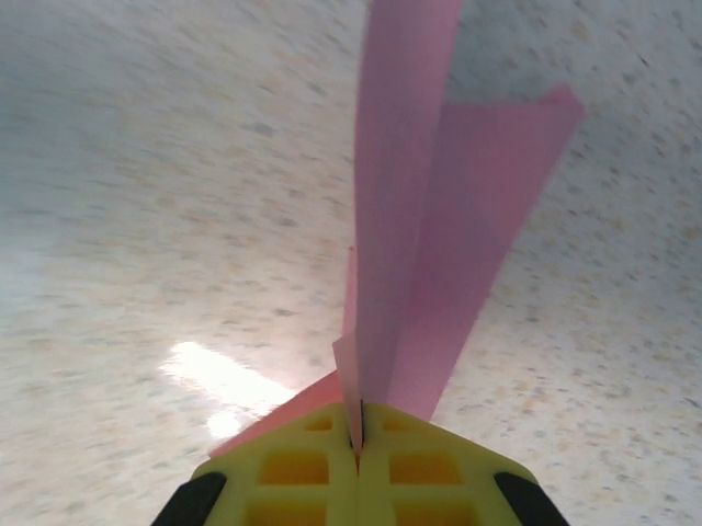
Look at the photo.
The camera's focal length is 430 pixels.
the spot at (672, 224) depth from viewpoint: 0.15 metres
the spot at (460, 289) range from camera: 0.17 metres
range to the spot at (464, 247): 0.17 metres
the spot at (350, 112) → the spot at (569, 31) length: 0.08 metres
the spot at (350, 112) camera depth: 0.17 metres
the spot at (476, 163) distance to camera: 0.16 metres
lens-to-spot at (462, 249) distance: 0.17 metres
